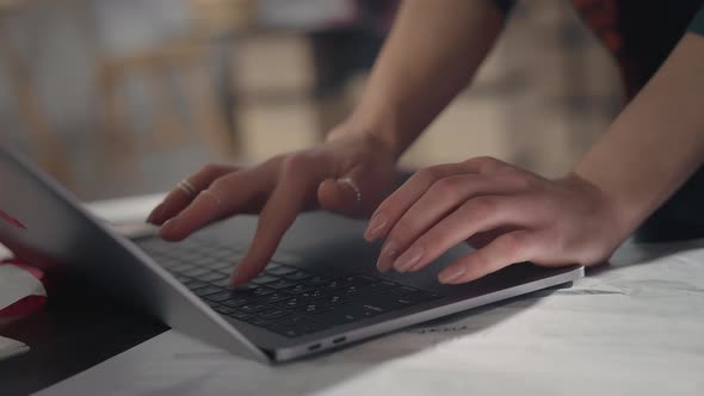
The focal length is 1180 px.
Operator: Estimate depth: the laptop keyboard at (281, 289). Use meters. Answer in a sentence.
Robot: The laptop keyboard at (281, 289) is at a depth of 0.767 meters.
